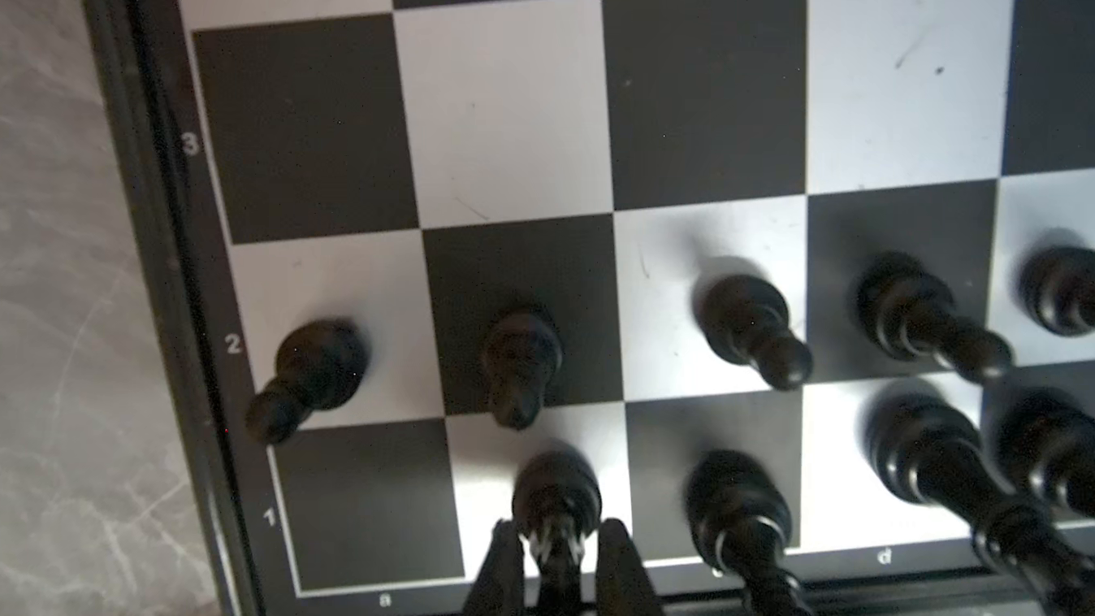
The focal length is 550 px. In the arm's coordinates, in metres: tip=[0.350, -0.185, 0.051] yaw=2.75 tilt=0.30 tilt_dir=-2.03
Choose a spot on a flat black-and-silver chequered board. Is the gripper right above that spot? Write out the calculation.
Flat black-and-silver chequered board: at (502, 99)
Going straight down, the gripper lands at: (556, 555)
Gap right in the image ~ -0.008 m
Gap up in the image ~ 0.072 m
Image right, in the arm's axes = (cos(yaw), sin(yaw)) = (cos(2.75), sin(2.75)) = (-0.924, 0.382)
Image up, in the arm's axes = (-sin(yaw), cos(yaw)) = (-0.382, -0.924)
Move = gap right * image right + gap up * image up = -0.008 * (-0.924, 0.382) + 0.072 * (-0.382, -0.924) = (-0.020, -0.070) m
Goal = tip + move = (0.350, -0.185) + (-0.020, -0.070) = (0.330, -0.255) m
Distance to move = sqrt((-0.020)**2 + (-0.070)**2) = 0.073 m
Lined up (within 0.02 m)? 0.073 >= 0.02, so no
